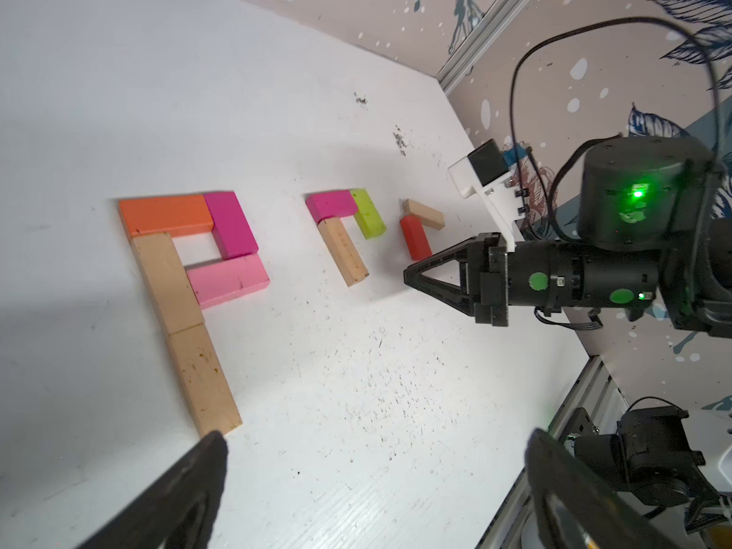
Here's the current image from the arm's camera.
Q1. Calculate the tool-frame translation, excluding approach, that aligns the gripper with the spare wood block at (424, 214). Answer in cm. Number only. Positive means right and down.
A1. [7.8, 5.5]

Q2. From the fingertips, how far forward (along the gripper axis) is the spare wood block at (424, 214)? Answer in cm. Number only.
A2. 39.2

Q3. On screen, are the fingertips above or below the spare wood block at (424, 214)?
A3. below

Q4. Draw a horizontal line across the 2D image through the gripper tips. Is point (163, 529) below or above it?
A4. below

